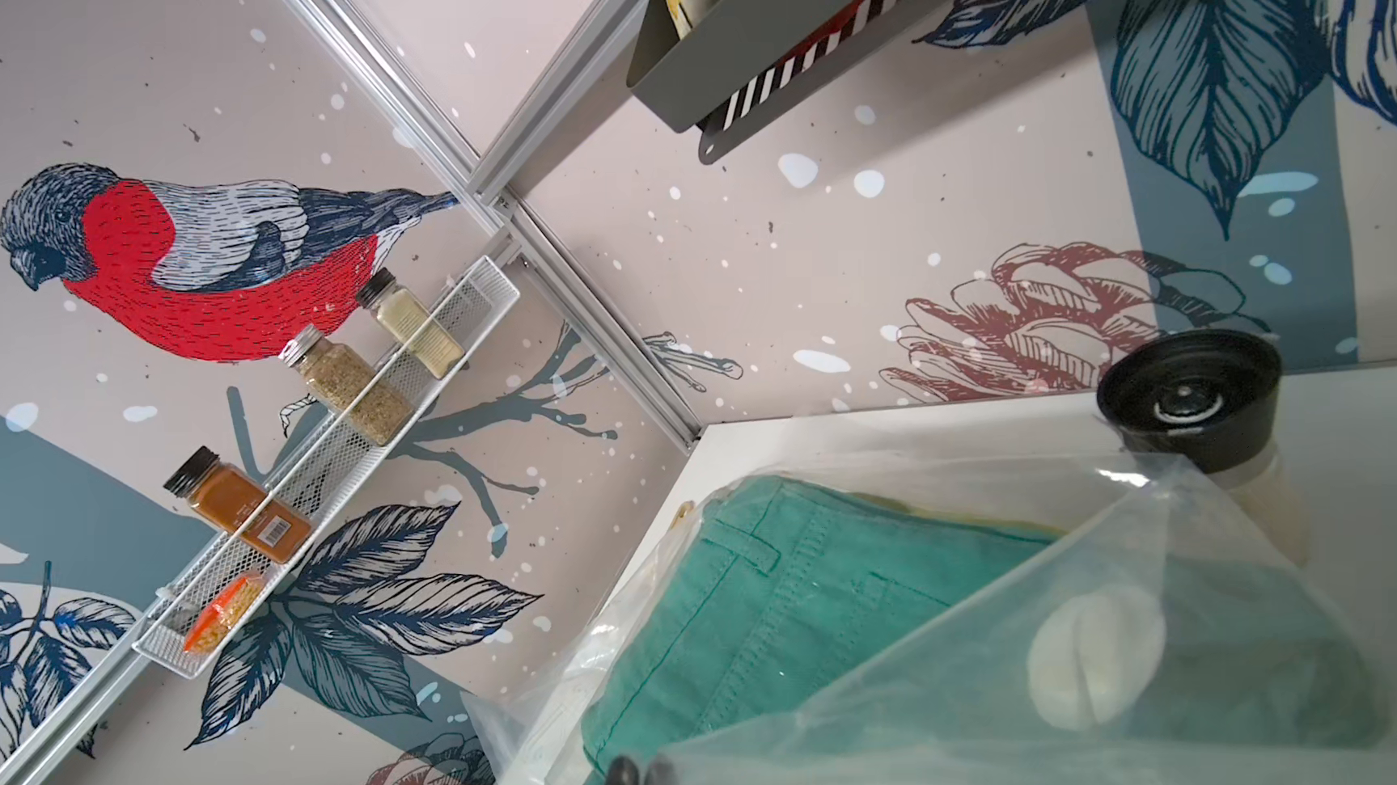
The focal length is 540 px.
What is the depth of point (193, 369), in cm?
53.7
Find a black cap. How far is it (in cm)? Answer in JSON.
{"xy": [1189, 398], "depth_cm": 25.9}
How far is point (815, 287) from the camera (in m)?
0.55
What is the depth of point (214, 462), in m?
0.46
